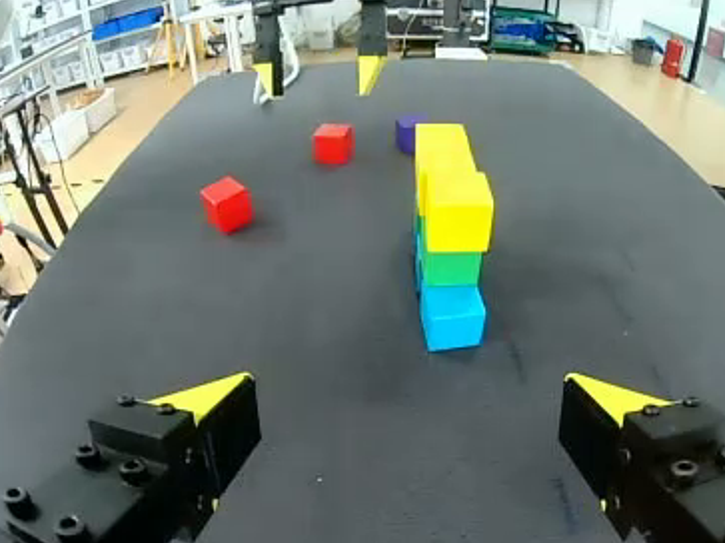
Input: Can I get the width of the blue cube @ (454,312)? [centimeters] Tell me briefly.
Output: Approximately 3.3 centimeters.
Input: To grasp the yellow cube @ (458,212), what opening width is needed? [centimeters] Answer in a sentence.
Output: It measures about 3.1 centimeters.
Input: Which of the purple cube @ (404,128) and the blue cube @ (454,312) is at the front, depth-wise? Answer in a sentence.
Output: That would be the blue cube.
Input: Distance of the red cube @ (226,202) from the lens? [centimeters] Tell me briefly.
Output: Looks like 30.1 centimeters.
